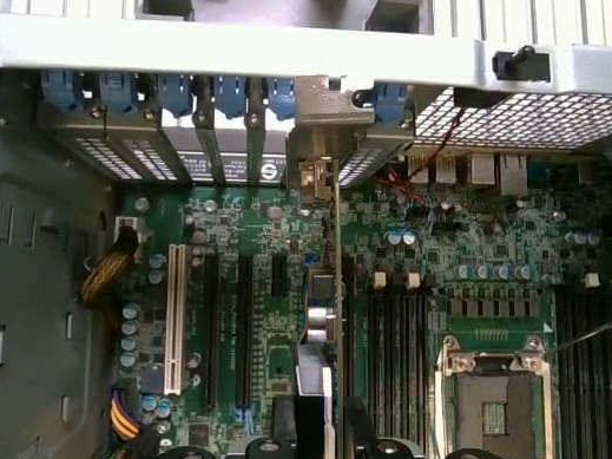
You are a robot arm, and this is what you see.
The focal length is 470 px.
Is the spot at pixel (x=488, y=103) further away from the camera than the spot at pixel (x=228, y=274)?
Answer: No.
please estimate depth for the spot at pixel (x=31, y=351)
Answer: 0.177 m.
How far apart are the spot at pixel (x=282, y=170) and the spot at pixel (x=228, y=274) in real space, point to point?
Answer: 0.074 m.
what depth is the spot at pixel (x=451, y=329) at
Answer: 0.296 m.
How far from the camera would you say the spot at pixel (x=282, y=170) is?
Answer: 0.256 m.
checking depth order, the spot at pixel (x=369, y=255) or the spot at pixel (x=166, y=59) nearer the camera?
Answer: The spot at pixel (x=166, y=59).
